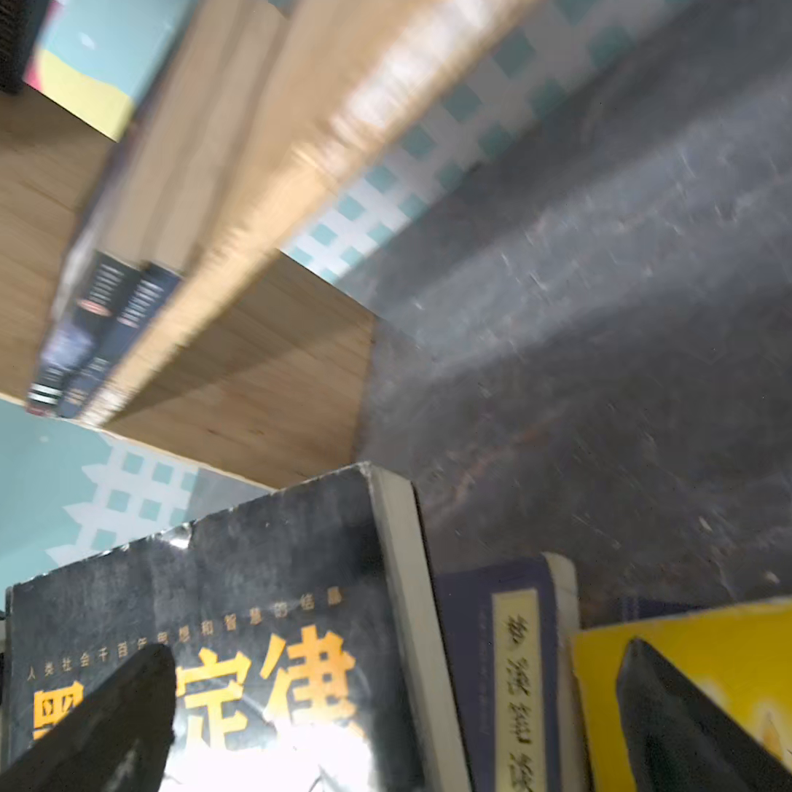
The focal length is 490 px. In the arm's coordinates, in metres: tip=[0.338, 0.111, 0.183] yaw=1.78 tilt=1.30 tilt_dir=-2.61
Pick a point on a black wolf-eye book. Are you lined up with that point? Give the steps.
Black wolf-eye book: at (284, 594)
Spot straight below the gripper: (730, 744)
Gap right in the picture ≈ -0.033 m
Gap up in the picture ≈ 0.022 m
Picture right, in the arm's axes = (cos(yaw), sin(yaw)) = (cos(1.78), sin(1.78)) = (-0.208, 0.978)
Picture up, in the arm's axes = (-sin(yaw), cos(yaw)) = (-0.978, -0.208)
Move = gap right × picture right + gap up × picture up = -0.033 × (-0.208, 0.978) + 0.022 × (-0.978, -0.208) = (-0.015, -0.037) m
New position = tip + move = (0.338, 0.111) + (-0.015, -0.037) = (0.323, 0.074) m
Distance to move = √((-0.015)² + (-0.037)²) = 0.040 m
Lined up (within 0.02 m)? 0.040 ≥ 0.02, so no
